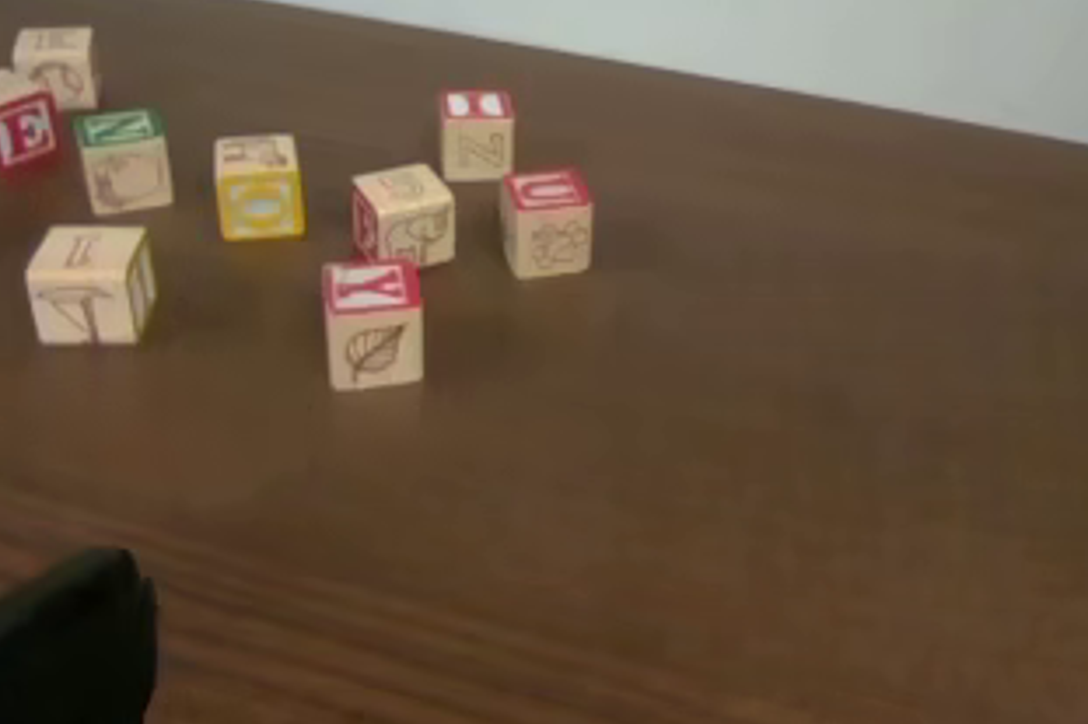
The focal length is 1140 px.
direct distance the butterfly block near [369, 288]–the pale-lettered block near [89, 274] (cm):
9.0
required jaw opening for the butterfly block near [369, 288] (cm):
3.0
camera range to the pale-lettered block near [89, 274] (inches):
14.4
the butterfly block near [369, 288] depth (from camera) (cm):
37.4
